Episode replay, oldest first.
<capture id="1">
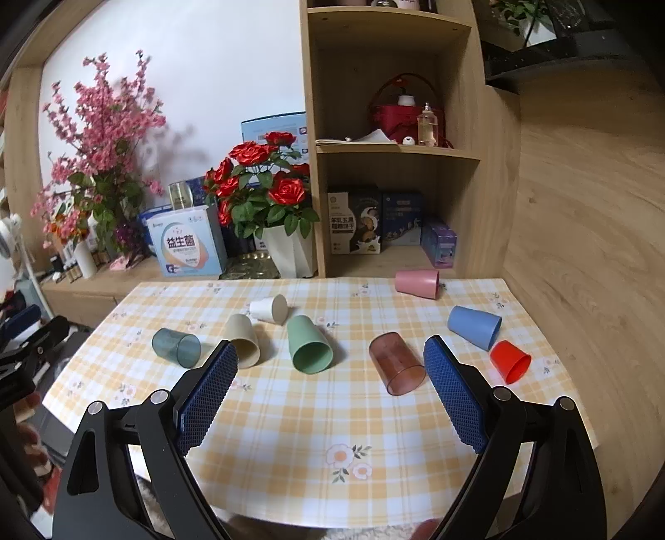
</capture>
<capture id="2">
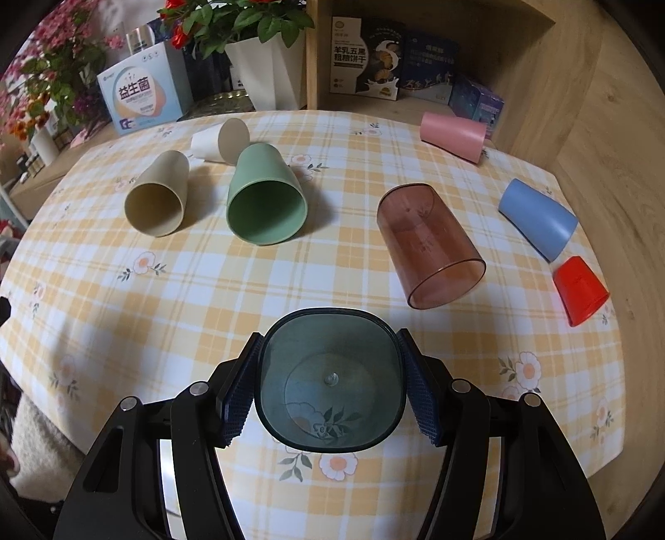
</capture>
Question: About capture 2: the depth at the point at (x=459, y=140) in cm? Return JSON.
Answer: {"estimate_cm": 32.6}

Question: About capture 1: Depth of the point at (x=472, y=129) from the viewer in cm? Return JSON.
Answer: {"estimate_cm": 52.2}

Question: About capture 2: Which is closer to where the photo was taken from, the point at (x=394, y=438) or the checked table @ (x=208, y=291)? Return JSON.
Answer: {"estimate": "point at (x=394, y=438)"}

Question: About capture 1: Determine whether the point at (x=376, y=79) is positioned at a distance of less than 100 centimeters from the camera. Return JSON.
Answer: {"estimate": true}

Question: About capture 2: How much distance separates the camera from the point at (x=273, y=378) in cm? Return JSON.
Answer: {"estimate_cm": 9.0}

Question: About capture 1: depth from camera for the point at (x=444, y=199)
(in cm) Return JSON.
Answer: {"estimate_cm": 81.9}

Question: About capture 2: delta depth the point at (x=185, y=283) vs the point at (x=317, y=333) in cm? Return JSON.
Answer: {"estimate_cm": 11.8}

